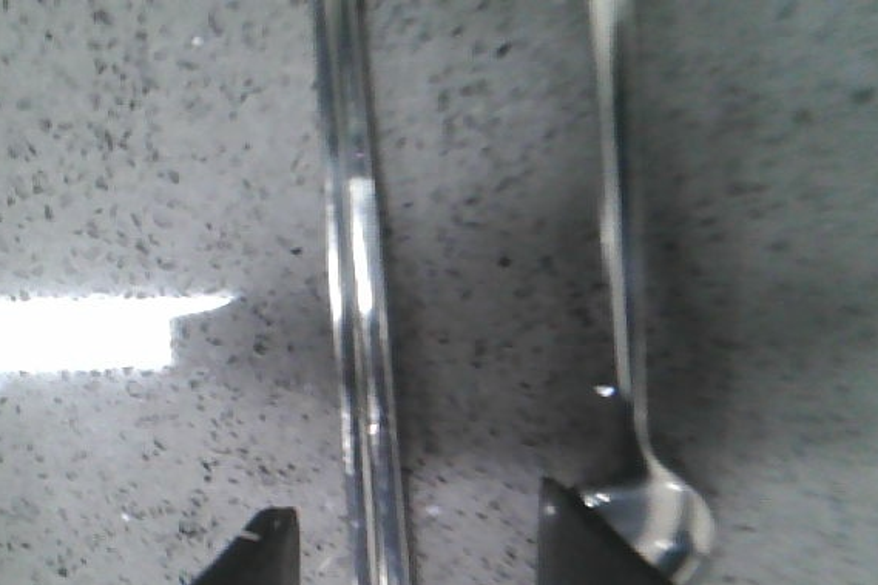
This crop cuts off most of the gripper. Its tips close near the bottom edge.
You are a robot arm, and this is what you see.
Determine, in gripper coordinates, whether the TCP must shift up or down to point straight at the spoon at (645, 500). down
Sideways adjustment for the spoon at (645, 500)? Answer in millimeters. 51 right
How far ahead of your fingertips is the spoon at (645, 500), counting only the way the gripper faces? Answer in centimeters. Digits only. 5.4
